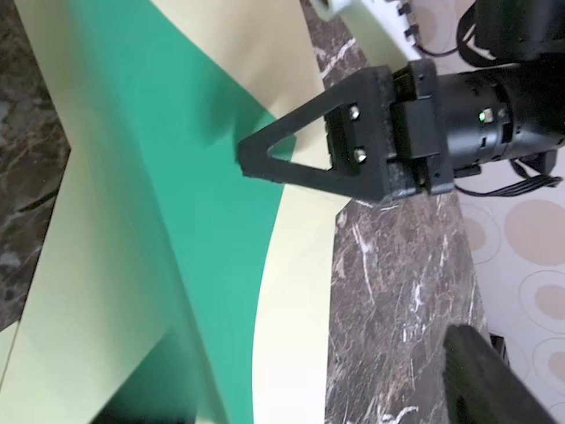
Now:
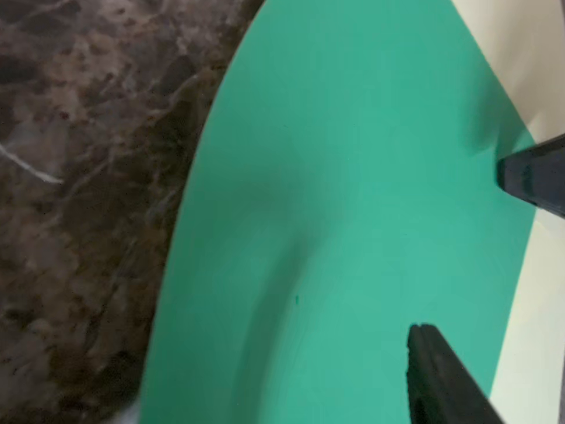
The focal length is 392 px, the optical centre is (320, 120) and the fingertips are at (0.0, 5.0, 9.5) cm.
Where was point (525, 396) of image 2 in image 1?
[292, 326]
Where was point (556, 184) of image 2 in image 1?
[261, 157]
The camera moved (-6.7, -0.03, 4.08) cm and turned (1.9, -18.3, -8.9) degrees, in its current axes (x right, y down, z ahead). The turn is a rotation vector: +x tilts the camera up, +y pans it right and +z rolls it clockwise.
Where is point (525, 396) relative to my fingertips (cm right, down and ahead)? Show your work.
Same point in image 1: (292, 326)
Lens distortion: small
Without the rotation = (292, 326) rotated by (-1.9, 18.3, 8.9) degrees = (385, 349)
Disparity in x = 385 - 525 = -140 px
Pixels from centre = 385 - 320 = 65 px
Depth = (focal length * move right - pixels from centre * move ahead) / disparity = (392 * (-6.7) - 65 * 4.08) / (-140) = (-2626.4 - 265.2) / (-140) = -2891.6 / (-140) = 20.7 cm
Right of the camera ~ 10.9 cm
Down from the camera ~ 13.6 cm
From the fingertips = (right, down, depth) - fingertips = (10.9, 13.6, 20.7) - (0.0, 5.0, 9.5) = (10.9, 8.6, 11.2) cm
Between the fingers? no
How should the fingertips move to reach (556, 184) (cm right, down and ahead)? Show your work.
Same point in image 1: (261, 157)
Lens distortion: small
Without the rotation = (261, 157) rotated by (-1.9, 18.3, 8.9) degrees = (381, 170)
Disparity in x = 381 - 556 = -175 px
Pixels from centre = 381 - 320 = 61 px
Depth = (focal length * move right - pixels from centre * move ahead) / disparity = (392 * (-6.7) - 61 * 4.08) / (-175) = (-2626.4 - 248.88) / (-175) = -2875.28 / (-175) = 16.4 cm
Right of the camera ~ 9.8 cm
Down from the camera ~ 2.5 cm
From the fingertips = (right, down, depth) - fingertips = (9.8, 2.5, 16.4) - (0.0, 5.0, 9.5) = (9.8, -2.5, 6.9) cm
Between the fingers? no
